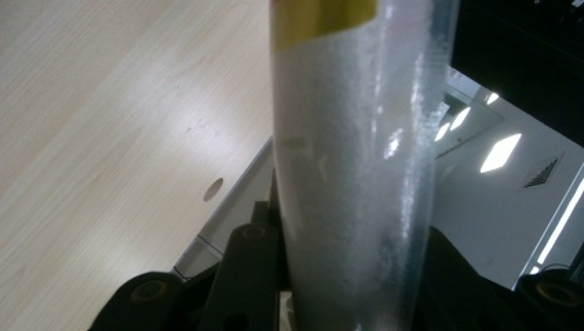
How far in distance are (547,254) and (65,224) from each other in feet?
6.908

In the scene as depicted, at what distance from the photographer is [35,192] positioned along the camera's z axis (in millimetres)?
205

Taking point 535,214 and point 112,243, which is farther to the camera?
point 535,214

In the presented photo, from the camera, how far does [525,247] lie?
5.355 feet

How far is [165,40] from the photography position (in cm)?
22.3

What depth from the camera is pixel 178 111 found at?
29.1 cm

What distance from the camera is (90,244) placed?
11.79 inches

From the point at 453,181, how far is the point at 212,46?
6.925 ft

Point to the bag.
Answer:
[347, 152]

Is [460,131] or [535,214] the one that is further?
[460,131]

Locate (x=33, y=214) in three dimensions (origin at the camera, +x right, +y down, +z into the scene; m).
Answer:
(-0.187, 0.035, 0.216)

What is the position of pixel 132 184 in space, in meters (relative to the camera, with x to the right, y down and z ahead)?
(-0.159, 0.018, 0.300)

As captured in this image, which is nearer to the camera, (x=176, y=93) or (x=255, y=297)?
(x=255, y=297)

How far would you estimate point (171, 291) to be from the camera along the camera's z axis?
0.205 ft

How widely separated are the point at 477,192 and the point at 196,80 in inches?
80.91

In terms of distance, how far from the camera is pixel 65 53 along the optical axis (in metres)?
0.166

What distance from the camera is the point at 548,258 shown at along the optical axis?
158.8 cm

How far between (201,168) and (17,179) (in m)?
0.239
